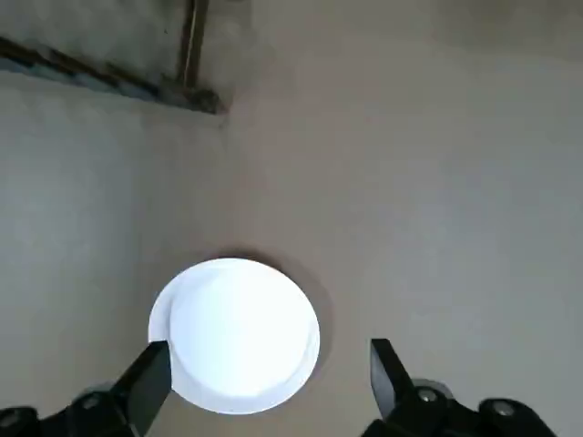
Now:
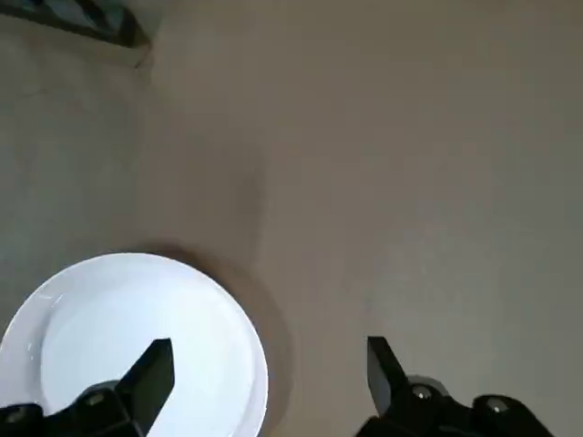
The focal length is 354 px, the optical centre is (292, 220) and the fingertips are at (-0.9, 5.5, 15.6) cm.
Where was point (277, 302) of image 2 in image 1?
[325, 285]
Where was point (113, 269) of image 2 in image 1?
[212, 270]
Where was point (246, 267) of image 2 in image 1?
[303, 262]
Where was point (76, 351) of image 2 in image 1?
[191, 325]
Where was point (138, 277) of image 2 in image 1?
[230, 273]
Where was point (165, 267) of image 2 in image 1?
[248, 266]
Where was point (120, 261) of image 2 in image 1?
[217, 264]
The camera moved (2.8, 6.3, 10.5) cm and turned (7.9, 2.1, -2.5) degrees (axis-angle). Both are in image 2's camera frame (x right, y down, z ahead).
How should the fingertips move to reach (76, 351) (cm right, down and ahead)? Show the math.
Same point in image 1: (191, 325)
Lens distortion: small
Without the rotation = (191, 325) rotated by (-7.9, -2.1, 2.5) degrees = (165, 377)
Shift in x = 165 - 76 = 89 px
Pixels from centre = 165 - 292 = -127 px
Depth = (focal length * move right - pixels from centre * move ahead) / shift = (354 * 2.8 - (-127) * 10.5) / 89 = (991.2 - (-1333.5)) / 89 = 2324.7 / 89 = 26.1 cm
Right of the camera ≈ -16.2 cm
Down from the camera ≈ 9.9 cm
From the fingertips = (right, down, depth) - fingertips = (-16.2, 9.9, 26.1) - (-0.9, 5.5, 15.6) = (-15.3, 4.4, 10.5) cm
Would the fingertips close on that exact spot? no
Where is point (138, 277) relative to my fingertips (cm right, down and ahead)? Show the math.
Same point in image 1: (230, 273)
Lens distortion: small
Without the rotation = (230, 273) rotated by (-7.9, -2.1, 2.5) degrees = (211, 322)
Shift in x = 211 - 138 = 73 px
Pixels from centre = 211 - 292 = -81 px
Depth = (focal length * move right - pixels from centre * move ahead) / shift = (354 * 2.8 - (-81) * 10.5) / 73 = (991.2 - (-850.5)) / 73 = 1841.7 / 73 = 25.2 cm
Right of the camera = (x - centre x) * depth / focal length = (138 - 292) * 25.2 / 354 = -11.0 cm
Down from the camera = (y - centre y) * depth / focal length = (277 - 220) * 25.2 / 354 = 4.1 cm
From the fingertips = (right, down, depth) - fingertips = (-11.0, 4.1, 25.2) - (-0.9, 5.5, 15.6) = (-10.1, -1.4, 9.6) cm
Would the fingertips close on that exact spot? no
